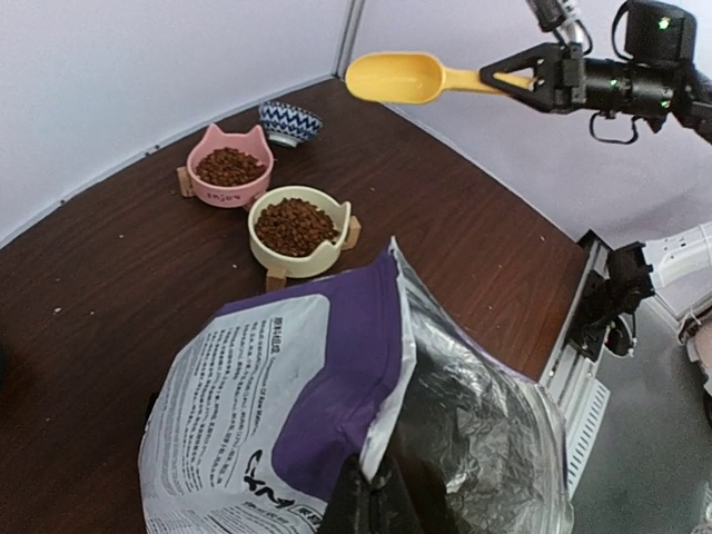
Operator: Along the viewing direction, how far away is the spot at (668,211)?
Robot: Approx. 56.6 cm.
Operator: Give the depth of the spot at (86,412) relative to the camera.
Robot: Approx. 31.7 cm.
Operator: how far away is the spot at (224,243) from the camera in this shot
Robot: Approx. 48.4 cm.
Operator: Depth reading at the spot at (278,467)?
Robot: Approx. 11.3 cm.
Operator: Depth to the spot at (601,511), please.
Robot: Approx. 37.8 cm.
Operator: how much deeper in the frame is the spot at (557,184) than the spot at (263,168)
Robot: Approx. 16.5 cm.
